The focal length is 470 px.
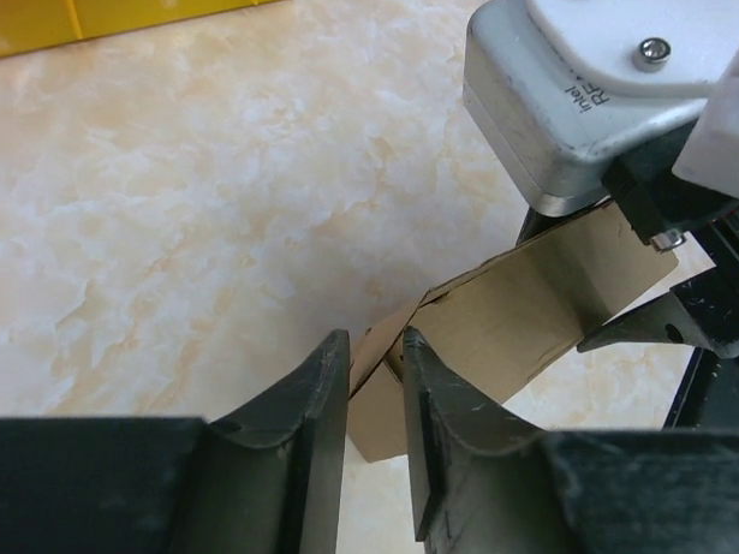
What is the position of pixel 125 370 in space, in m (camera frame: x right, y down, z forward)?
(-0.120, 0.046, 0.230)

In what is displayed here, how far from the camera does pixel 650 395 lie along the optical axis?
1.071 ft

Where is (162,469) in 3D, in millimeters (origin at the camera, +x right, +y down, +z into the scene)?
(-14, 13, 32)

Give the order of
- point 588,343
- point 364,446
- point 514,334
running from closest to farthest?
point 514,334, point 588,343, point 364,446

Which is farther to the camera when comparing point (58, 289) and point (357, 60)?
point (357, 60)

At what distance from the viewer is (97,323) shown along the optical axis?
235mm

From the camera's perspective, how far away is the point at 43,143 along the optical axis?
0.264 m

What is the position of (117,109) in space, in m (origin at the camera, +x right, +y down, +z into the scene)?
(-0.155, -0.103, 0.287)

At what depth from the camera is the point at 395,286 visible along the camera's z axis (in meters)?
0.298

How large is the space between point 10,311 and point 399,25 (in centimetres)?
35.7

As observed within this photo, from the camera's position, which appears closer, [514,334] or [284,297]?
[514,334]

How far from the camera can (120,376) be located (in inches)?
8.99

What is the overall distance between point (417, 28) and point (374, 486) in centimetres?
37.0

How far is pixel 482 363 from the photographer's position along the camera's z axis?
0.180 metres

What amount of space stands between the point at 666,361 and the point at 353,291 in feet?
0.798

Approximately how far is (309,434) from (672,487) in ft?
0.164

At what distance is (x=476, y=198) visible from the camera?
350 mm

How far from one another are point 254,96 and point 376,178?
102 mm

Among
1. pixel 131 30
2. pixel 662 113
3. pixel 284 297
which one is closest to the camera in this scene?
pixel 662 113

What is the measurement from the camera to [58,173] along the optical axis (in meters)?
0.260

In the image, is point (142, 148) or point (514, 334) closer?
point (514, 334)

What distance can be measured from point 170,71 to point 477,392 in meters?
0.311

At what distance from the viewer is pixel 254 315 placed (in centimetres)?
26.2
